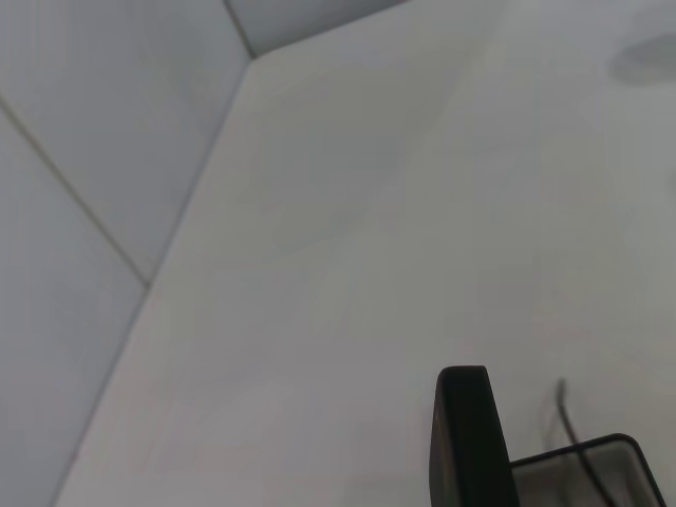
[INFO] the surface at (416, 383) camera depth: 34.9 centimeters
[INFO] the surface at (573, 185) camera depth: 41.2 centimeters
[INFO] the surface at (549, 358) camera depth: 32.8 centimeters
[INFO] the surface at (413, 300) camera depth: 39.5 centimeters
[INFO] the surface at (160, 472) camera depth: 37.5 centimeters
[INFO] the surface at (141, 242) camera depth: 53.4 centimeters
